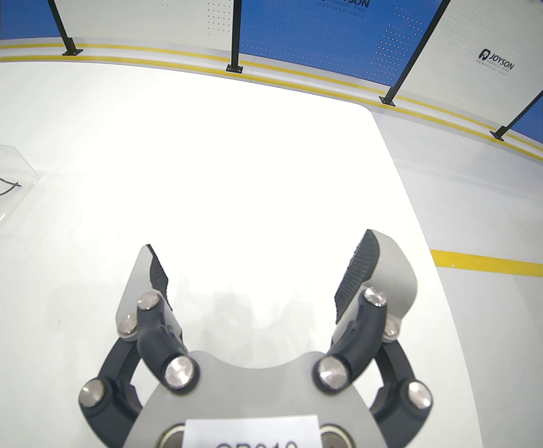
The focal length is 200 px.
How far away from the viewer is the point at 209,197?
9.66 inches

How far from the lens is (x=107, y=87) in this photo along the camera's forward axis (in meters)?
0.34

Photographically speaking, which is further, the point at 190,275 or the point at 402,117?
the point at 402,117

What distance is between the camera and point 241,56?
5.209 feet

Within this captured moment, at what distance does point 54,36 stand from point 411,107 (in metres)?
3.17

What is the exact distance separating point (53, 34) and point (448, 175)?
328.9cm

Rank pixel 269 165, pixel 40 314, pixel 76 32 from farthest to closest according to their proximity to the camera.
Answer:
pixel 76 32 → pixel 269 165 → pixel 40 314

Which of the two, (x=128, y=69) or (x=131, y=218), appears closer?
(x=131, y=218)

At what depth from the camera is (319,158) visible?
0.32m

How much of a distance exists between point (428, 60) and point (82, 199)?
2480mm

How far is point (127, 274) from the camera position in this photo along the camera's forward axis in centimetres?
18.5

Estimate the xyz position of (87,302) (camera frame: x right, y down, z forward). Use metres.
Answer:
(-0.147, 0.066, 0.168)

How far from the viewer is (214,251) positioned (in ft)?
0.69

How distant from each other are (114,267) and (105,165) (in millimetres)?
139

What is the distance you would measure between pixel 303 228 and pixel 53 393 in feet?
0.81

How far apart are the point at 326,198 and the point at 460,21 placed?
2247 mm

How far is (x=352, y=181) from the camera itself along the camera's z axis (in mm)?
301

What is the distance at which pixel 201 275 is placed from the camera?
195 millimetres

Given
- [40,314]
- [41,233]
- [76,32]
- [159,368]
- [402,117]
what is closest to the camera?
[159,368]

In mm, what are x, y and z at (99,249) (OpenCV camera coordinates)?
(-156, 26, 193)

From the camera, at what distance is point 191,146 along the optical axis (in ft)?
0.95

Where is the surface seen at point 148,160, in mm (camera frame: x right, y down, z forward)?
(-150, -79, 264)

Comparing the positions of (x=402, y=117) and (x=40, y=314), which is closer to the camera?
(x=40, y=314)
